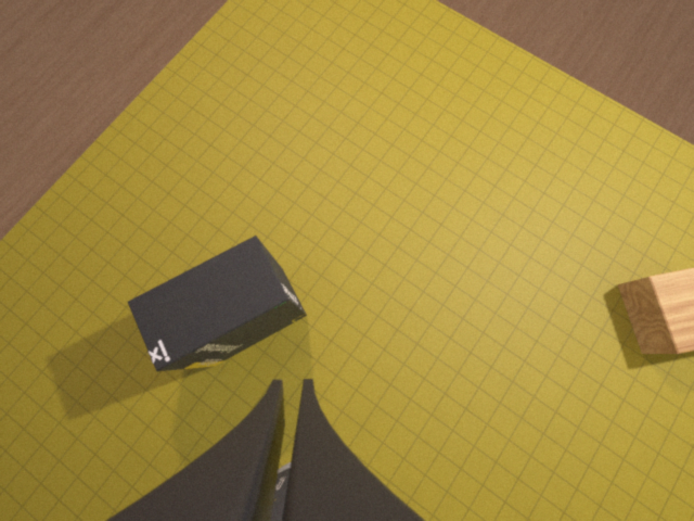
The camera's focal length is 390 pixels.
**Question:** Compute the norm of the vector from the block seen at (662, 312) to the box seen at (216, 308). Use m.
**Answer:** 0.264

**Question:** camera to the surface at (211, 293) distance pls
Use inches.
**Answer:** 7.6

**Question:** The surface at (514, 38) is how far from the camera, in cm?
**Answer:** 142.5

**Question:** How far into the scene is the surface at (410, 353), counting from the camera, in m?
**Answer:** 0.268

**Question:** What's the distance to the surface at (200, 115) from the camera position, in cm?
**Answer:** 31.1

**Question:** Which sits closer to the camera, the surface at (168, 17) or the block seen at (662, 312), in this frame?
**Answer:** block seen at (662, 312)

